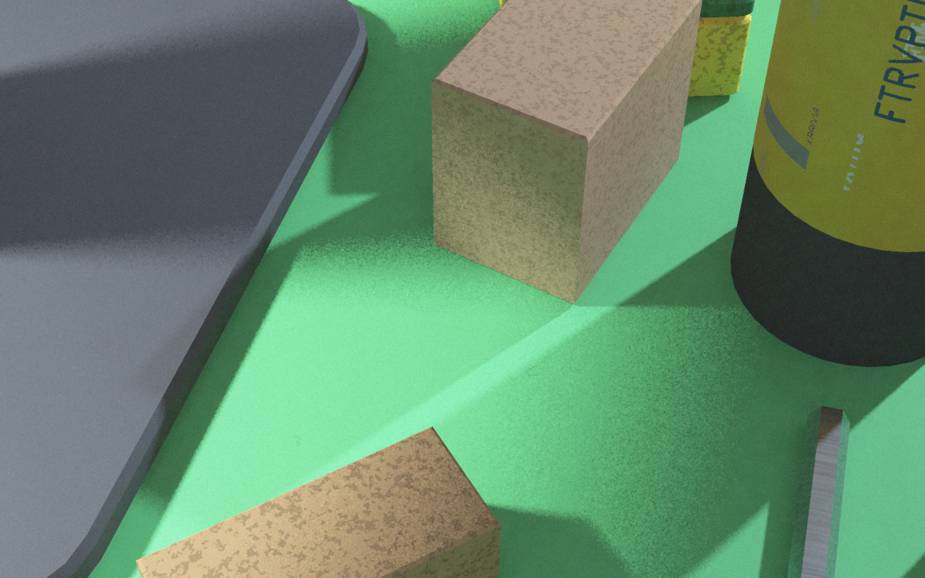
Which object has the greater depth, pixel 246,28 or the box at 558,133?

Pixel 246,28.

Which sits in front relative to the camera, pixel 884,490 or pixel 368,193?

Pixel 884,490.

Pixel 431,375 — depth?

Approx. 35.6cm.

From the camera, how far is pixel 222,319?

Approx. 36.1cm.

For the log: distance between pixel 161,428 and the box at 558,133?

Approx. 11.1cm.

depth from camera for pixel 82,187

Approx. 38.5cm.

How far away does pixel 161,428 sit from the point where this was shot?

Approx. 33.7cm.

